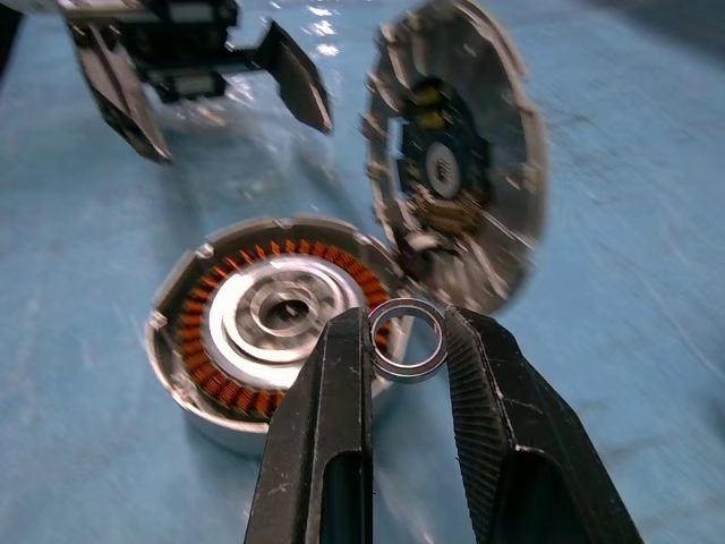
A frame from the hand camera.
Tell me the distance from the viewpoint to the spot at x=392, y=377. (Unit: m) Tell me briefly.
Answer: Looks like 0.099 m.
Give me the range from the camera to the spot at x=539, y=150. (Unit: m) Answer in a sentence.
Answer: It's about 0.107 m away.
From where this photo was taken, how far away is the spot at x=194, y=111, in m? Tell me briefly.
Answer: About 0.320 m.
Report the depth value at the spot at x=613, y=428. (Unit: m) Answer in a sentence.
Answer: The spot at x=613, y=428 sits about 0.168 m away.
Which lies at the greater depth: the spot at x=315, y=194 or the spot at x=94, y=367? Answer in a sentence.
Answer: The spot at x=315, y=194, it's more distant.
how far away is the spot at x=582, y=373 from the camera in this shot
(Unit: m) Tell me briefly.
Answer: 0.183 m or so.
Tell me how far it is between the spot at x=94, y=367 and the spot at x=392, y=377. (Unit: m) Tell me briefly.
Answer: About 0.145 m.
